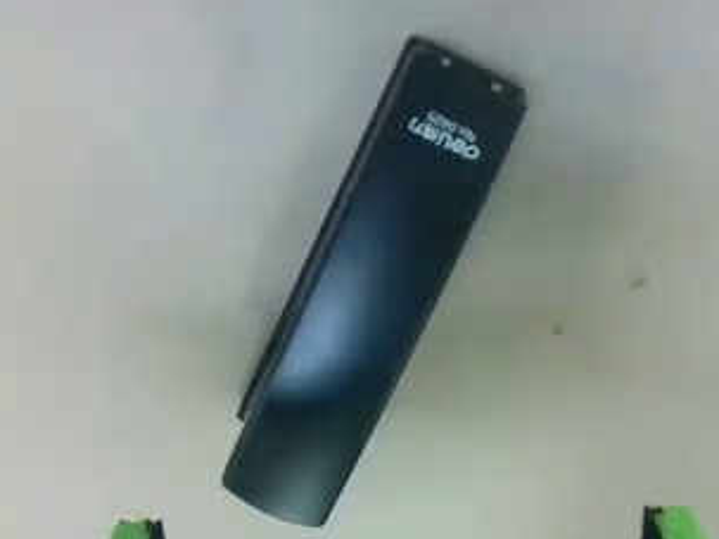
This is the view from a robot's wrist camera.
> Distance of point (x=708, y=62) from camera < 10 centimeters?
[1] Yes [2] No
2
> what is distance of point (x=527, y=407) to the camera
[1] 42.1 centimeters [2] 24.1 centimeters [3] 13.9 centimeters
2
> What's the distance to point (x=88, y=84) from the camera position?
[1] 22.1 centimeters [2] 40.2 centimeters
1
> Camera distance of point (x=494, y=217)?
[1] 90.6 centimeters [2] 22.5 centimeters [3] 45.1 centimeters [4] 11.2 centimeters
2
> In this photo, does point (x=191, y=191) lie less than 10 centimeters from the point the shot was taken from?
[1] No [2] Yes
1
> what depth is point (x=245, y=53) at
[1] 21.6 centimeters [2] 9.9 centimeters [3] 47.0 centimeters [4] 102.3 centimeters
1
> Is point (x=409, y=281) in excess of 7.8 centimeters from the lens?
[1] Yes [2] No
1
